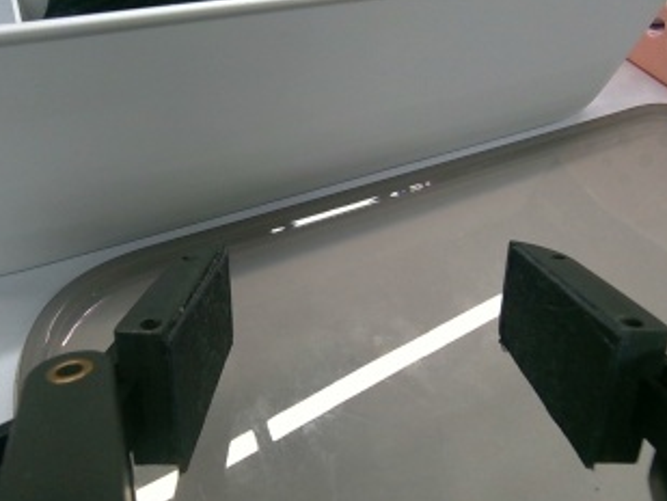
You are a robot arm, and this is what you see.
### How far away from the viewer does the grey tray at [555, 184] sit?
around 19.7 centimetres

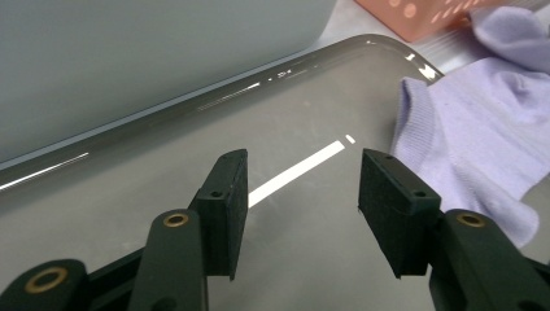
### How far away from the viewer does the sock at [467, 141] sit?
around 16.3 centimetres

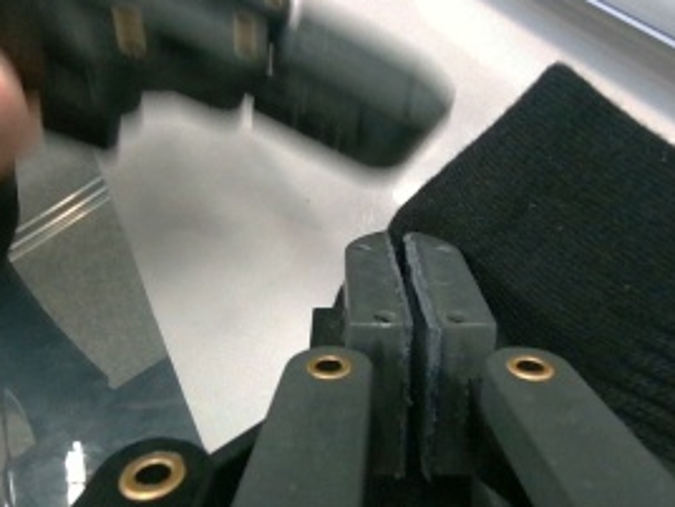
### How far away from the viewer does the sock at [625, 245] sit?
around 9.4 centimetres

